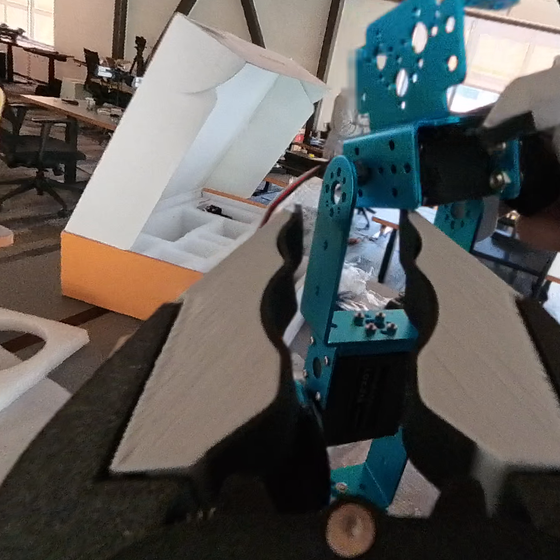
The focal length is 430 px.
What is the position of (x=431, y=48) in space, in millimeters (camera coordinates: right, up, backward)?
(42, 65, -109)

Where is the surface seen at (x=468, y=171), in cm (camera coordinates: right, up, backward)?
(5.6, 3.2, -11.8)

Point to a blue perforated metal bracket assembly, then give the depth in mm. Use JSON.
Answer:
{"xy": [411, 65], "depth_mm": 115}

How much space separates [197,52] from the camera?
421mm

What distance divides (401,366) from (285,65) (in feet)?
1.781

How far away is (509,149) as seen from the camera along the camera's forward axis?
0.378ft

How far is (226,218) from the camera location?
0.754m

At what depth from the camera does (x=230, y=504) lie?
2.43 inches

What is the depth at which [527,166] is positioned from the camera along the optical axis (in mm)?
181

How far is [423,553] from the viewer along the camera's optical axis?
0.163ft

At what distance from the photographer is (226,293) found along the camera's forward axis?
99mm

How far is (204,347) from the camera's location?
0.284ft
